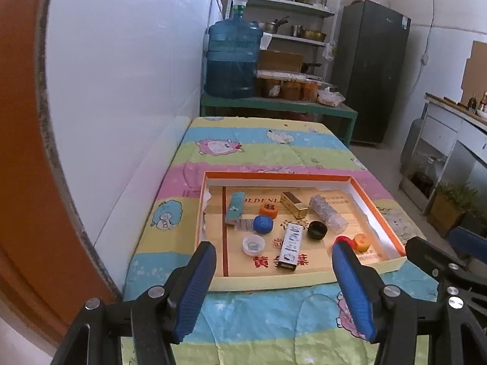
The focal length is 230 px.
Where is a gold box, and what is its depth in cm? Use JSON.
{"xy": [294, 203], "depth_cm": 38.4}
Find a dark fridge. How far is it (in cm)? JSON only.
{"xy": [372, 71], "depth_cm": 188.2}
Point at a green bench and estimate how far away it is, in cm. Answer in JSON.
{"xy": [278, 106], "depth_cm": 108.4}
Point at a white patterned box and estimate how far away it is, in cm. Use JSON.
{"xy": [291, 250], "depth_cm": 30.9}
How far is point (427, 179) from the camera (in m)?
1.43
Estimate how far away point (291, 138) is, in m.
0.71
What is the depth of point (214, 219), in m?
0.35
